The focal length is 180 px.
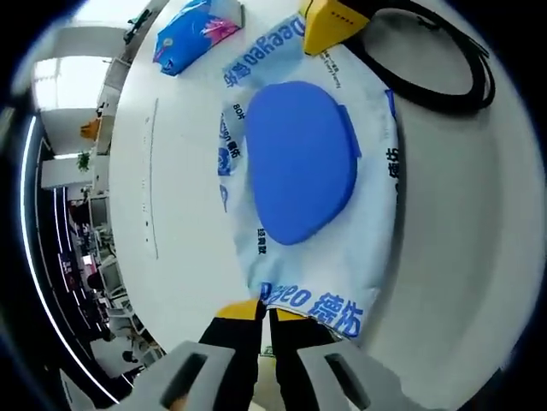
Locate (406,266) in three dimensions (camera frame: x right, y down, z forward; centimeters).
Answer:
(8.5, 3.3, 8.7)

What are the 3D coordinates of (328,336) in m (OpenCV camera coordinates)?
(0.025, 0.053, 0.063)

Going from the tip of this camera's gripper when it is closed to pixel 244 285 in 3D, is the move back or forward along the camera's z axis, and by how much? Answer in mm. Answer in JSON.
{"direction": "forward", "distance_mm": 36}

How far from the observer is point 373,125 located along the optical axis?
0.235 feet

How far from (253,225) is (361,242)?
71 millimetres

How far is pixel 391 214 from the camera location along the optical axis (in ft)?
0.228

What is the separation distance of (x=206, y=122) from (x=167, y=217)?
14.4cm

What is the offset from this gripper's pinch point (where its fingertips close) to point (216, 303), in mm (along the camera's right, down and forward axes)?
(-63, 56, 67)

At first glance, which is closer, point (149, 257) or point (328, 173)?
point (328, 173)

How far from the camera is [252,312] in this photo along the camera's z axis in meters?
0.083

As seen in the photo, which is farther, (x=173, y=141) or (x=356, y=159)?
(x=173, y=141)

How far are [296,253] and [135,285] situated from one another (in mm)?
656

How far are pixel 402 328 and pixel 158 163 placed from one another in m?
0.346

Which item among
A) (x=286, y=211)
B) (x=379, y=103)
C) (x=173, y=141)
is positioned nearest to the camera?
(x=379, y=103)

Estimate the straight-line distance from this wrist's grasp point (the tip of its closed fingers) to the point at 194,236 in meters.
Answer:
0.112

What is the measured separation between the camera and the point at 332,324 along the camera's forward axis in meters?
0.072

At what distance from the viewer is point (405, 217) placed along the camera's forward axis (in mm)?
86

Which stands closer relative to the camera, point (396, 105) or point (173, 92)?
point (396, 105)

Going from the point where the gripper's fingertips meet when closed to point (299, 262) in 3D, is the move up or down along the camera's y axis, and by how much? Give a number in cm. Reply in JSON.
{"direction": "up", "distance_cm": 2.3}

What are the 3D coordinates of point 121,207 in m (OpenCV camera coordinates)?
(-0.467, -0.021, 0.423)

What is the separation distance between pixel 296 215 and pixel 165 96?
0.299m

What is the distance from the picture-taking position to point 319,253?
9.5 cm

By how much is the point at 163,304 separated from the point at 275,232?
1.196 ft

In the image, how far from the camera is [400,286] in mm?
89

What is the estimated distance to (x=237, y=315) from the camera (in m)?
0.080

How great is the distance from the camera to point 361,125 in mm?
75

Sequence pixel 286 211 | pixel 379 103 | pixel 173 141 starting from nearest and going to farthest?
pixel 379 103
pixel 286 211
pixel 173 141
